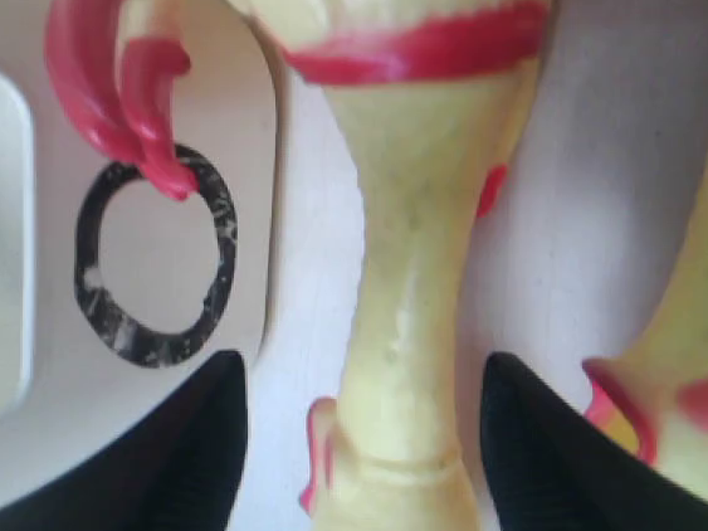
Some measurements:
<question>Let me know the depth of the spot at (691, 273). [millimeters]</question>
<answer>121 mm</answer>
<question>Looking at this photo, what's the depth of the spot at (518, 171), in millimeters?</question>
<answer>175 mm</answer>
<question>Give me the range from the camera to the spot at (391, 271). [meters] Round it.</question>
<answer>0.13 m</answer>
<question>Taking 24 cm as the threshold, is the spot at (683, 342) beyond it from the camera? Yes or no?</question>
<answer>No</answer>
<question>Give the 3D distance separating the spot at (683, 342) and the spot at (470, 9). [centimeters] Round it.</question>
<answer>7 cm</answer>
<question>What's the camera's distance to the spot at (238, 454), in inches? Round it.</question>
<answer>4 in</answer>
